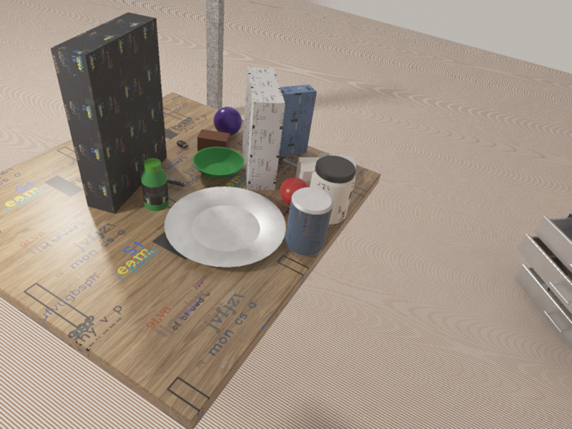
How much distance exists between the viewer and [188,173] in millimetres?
956

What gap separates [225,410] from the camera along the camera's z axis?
1.368m

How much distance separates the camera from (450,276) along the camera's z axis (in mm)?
1938

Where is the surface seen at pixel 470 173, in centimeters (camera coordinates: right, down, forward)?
(112.4, -25.1, 263.4)

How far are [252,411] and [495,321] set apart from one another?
3.471 feet

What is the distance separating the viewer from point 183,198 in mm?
864

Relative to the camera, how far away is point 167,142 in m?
1.041

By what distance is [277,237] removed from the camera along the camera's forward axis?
80.9 cm

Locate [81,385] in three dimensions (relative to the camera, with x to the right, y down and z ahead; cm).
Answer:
(-65.1, 54.6, 137.5)

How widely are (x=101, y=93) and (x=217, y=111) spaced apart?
394 mm

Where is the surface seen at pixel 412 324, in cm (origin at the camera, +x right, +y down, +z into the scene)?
(50.0, 43.5, 170.9)

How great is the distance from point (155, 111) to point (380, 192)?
5.525 ft

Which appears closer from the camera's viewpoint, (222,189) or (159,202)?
(159,202)

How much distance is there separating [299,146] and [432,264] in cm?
119.9

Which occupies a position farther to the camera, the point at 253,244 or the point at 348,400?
the point at 348,400

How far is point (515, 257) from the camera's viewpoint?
6.840ft

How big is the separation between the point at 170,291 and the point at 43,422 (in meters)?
0.924

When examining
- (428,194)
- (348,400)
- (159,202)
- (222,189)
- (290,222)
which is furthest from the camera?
(428,194)

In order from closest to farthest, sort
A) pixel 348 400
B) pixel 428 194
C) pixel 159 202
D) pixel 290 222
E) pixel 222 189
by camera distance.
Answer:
1. pixel 290 222
2. pixel 159 202
3. pixel 222 189
4. pixel 348 400
5. pixel 428 194

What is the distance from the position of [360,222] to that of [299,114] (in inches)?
48.87

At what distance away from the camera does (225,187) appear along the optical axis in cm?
90.6

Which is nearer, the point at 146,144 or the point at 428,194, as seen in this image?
the point at 146,144

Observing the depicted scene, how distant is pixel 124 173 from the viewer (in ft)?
2.702
